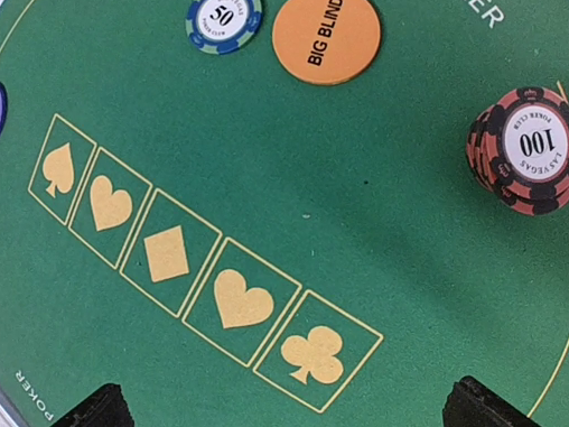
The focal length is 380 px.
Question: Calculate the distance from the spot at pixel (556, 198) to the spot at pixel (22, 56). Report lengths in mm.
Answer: Roughly 309 millimetres in a straight line.

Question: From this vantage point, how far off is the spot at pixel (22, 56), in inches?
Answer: The spot at pixel (22, 56) sits about 8.1 inches away.

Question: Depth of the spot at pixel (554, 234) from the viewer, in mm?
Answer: Its depth is about 144 millimetres.

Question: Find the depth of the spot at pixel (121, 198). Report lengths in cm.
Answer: Its depth is about 19.3 centimetres.

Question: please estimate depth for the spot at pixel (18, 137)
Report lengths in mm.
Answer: It's roughly 211 millimetres from the lens.

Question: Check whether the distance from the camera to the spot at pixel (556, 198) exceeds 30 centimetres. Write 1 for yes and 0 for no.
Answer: 0

